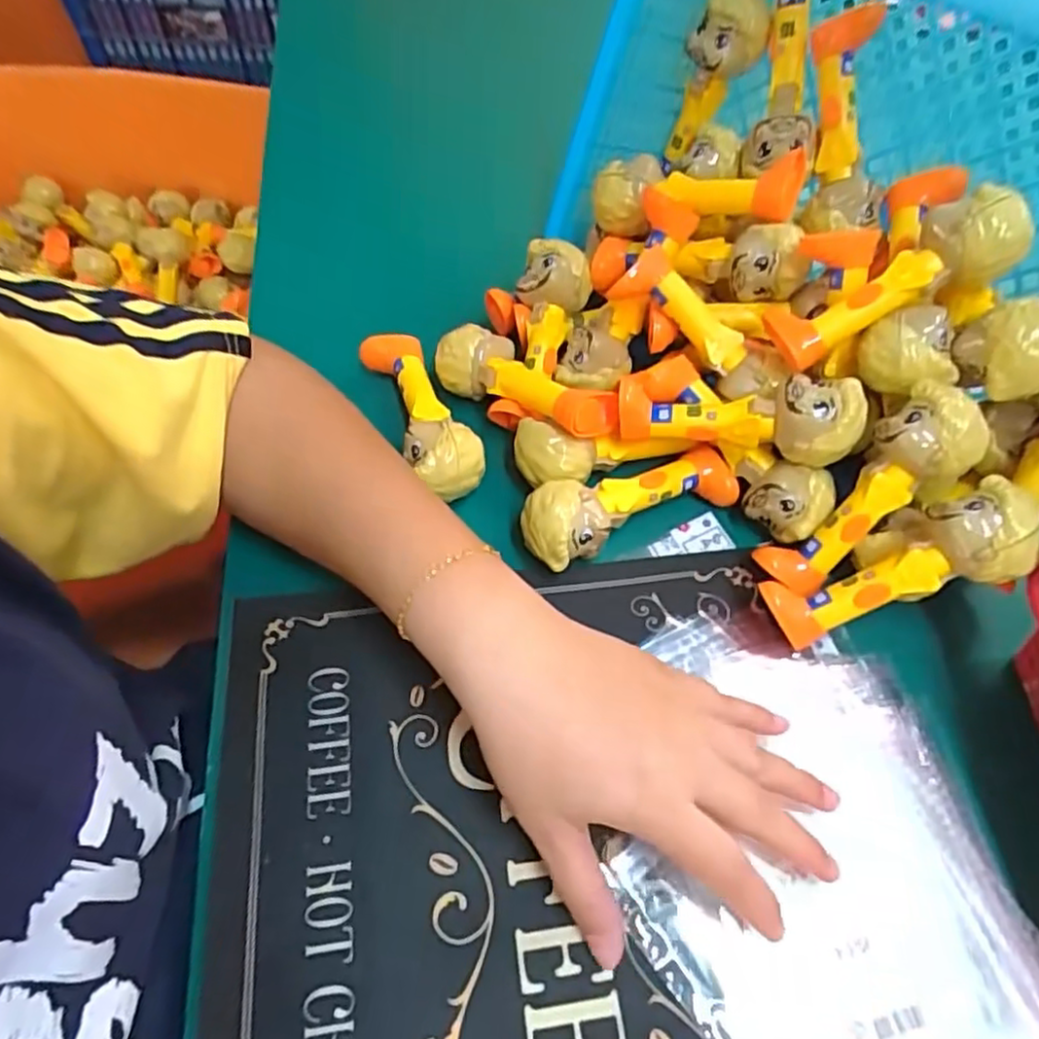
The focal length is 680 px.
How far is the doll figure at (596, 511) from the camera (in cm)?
38.0
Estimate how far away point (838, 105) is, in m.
0.365
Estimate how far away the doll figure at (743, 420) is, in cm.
36.1
